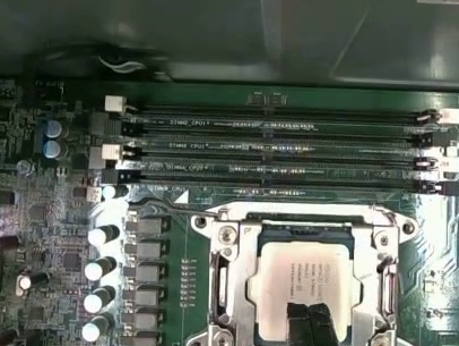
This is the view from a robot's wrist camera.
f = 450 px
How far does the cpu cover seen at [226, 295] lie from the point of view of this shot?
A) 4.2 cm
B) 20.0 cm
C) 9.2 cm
B
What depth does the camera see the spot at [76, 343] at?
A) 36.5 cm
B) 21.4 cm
B
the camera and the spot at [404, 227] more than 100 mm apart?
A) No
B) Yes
B
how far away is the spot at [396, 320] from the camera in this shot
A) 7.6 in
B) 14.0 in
A
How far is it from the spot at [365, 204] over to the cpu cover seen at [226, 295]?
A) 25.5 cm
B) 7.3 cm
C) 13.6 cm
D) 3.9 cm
B
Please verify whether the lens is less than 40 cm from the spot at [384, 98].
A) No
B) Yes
B
